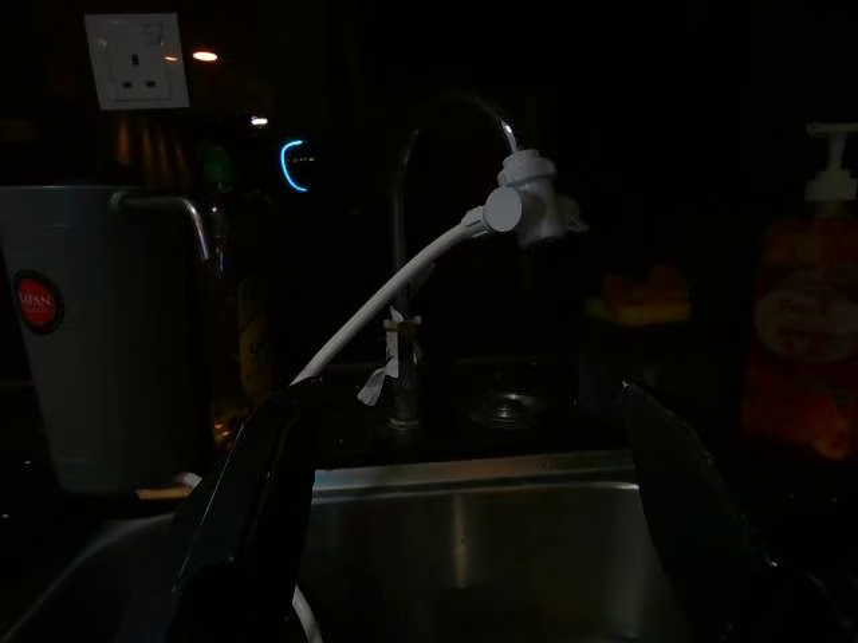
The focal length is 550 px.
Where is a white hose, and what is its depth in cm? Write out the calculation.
Location: (460, 233)
Edge pixels: (292, 381), (466, 225)
Size in pixels = √((466 - 292)² + (381 - 225)²) = 234 px
Real size ≈ 17.1 cm
Depth = focal length · real size / size in pixels = 550 · 17.1 / 234 = 40.2 cm
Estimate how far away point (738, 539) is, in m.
0.07
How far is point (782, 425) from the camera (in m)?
0.47
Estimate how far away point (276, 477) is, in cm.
7.6
